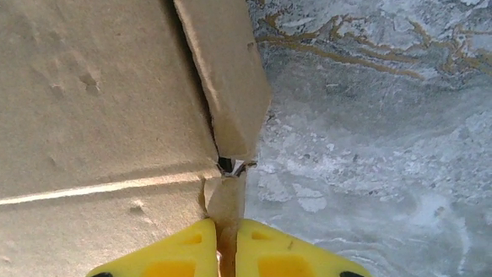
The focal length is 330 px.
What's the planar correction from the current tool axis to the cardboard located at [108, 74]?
left: 3.1 cm, up: 4.4 cm
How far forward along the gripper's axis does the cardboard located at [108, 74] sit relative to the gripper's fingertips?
approx. 1.3 cm
